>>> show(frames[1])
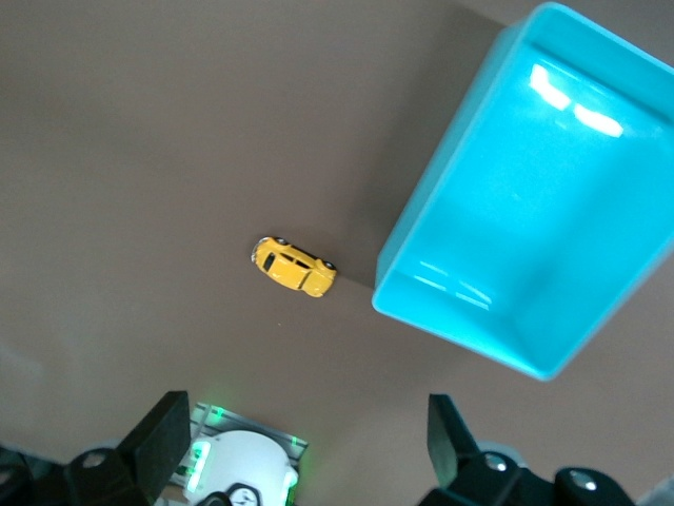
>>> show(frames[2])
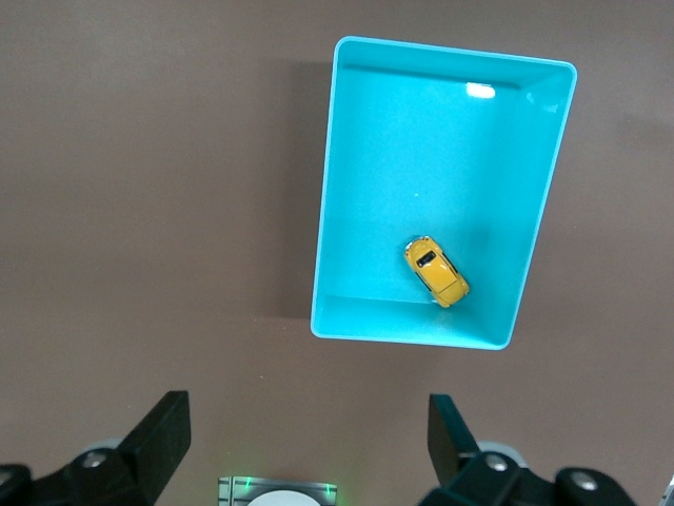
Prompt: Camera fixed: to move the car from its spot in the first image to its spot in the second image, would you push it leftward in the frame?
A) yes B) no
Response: B

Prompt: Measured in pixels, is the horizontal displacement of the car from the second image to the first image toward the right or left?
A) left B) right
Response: A

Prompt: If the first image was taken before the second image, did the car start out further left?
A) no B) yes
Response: B

